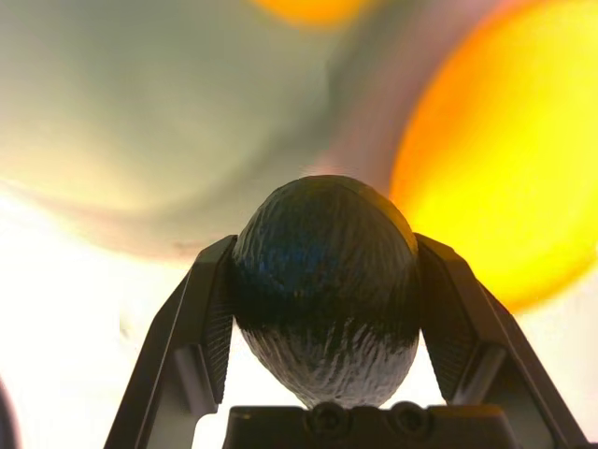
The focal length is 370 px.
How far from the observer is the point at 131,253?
19.2 centimetres

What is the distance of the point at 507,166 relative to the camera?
0.215 metres

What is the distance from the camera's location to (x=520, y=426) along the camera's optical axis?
7.2 cm

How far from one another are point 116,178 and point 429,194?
0.167 m

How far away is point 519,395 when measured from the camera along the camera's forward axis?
2.85 inches

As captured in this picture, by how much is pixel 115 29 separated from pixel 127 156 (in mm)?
53

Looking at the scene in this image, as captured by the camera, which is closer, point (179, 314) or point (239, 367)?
point (179, 314)

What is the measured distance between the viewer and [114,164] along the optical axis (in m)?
0.170

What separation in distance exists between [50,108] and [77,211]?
48 mm

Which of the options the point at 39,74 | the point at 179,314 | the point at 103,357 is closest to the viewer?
the point at 179,314

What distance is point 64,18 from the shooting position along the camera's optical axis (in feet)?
0.465

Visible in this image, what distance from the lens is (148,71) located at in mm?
155

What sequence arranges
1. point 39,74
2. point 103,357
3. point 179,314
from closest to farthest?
point 179,314 → point 39,74 → point 103,357

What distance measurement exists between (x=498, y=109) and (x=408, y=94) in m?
0.054

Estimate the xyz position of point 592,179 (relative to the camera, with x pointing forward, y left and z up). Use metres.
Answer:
(0.230, -0.189, 0.028)

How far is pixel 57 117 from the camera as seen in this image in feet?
0.513

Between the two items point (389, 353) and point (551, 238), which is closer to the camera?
point (389, 353)

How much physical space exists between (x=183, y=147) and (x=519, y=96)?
17.8cm

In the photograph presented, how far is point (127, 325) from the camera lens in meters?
0.210

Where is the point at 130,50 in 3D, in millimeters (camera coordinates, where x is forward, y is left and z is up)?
(151, 68, 72)

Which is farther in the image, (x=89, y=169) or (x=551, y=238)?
(x=551, y=238)

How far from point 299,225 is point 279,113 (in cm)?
9.7

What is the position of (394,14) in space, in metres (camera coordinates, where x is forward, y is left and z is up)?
(0.168, -0.046, 0.096)
